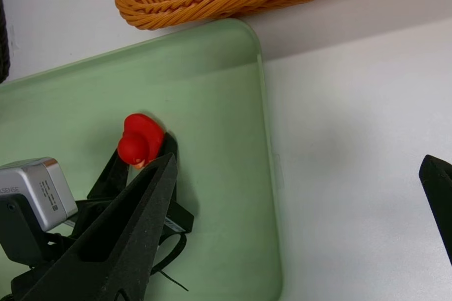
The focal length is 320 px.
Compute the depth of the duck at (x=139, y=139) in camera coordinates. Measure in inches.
11.3
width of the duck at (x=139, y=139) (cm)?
3.6
